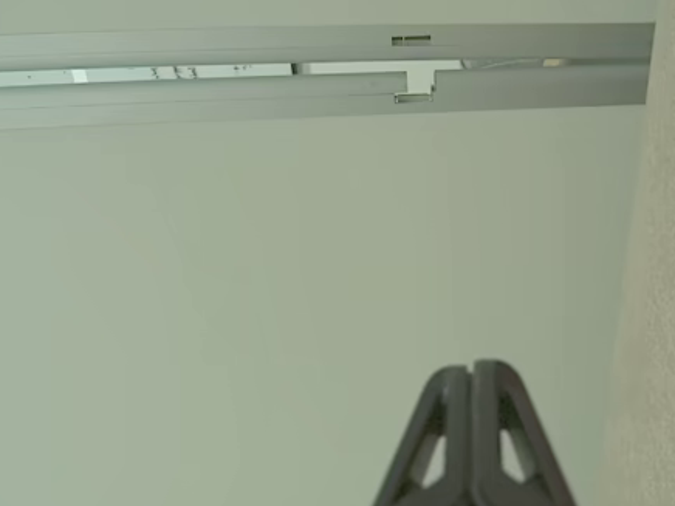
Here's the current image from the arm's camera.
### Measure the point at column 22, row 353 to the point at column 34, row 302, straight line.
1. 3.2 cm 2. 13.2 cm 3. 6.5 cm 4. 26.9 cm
3

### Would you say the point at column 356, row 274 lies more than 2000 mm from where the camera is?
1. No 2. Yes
1

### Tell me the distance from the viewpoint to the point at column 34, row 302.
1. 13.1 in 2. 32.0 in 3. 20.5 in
2

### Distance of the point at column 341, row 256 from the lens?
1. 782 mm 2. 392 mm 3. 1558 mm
1

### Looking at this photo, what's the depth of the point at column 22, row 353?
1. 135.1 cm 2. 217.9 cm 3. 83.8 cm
3

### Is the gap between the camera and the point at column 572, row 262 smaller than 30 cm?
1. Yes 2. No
2

